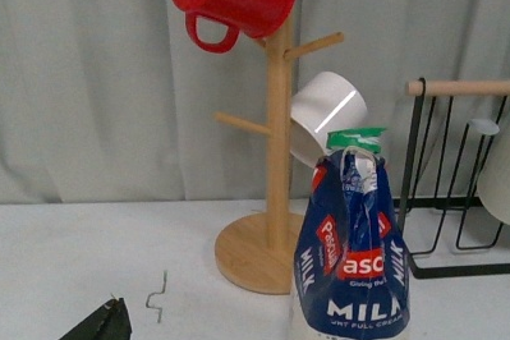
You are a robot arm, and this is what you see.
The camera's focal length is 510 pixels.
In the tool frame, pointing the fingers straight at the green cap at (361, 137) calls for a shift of 1.3 inches to the right and 1.7 inches down.
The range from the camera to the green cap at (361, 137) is 11.0 inches.
